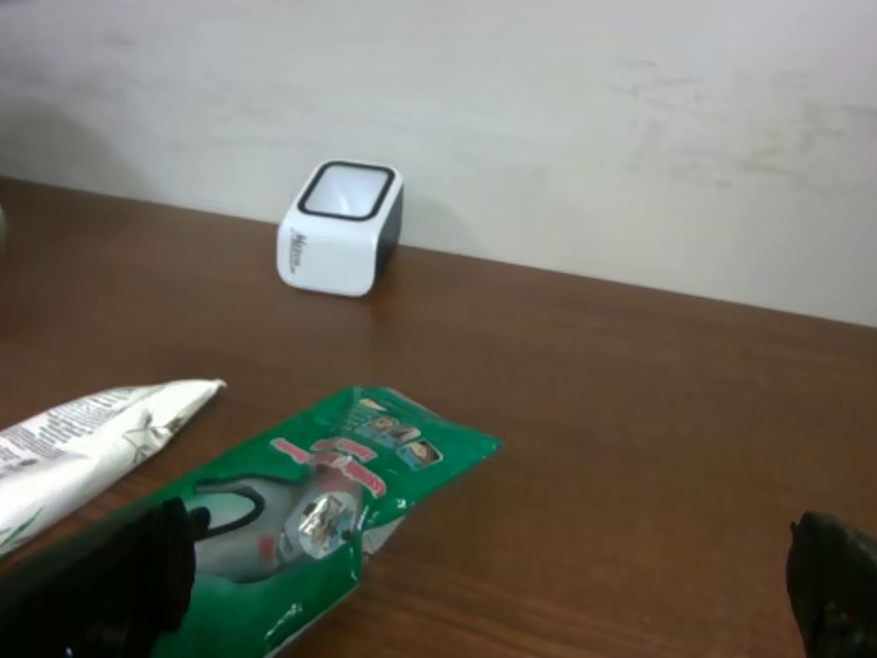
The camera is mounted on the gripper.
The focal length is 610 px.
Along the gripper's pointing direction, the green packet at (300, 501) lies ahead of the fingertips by 156 mm.
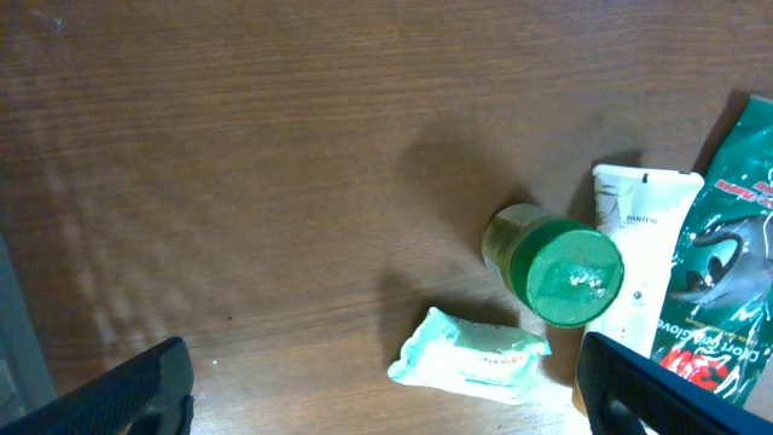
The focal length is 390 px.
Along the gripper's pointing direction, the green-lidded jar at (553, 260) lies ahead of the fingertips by 133 mm.
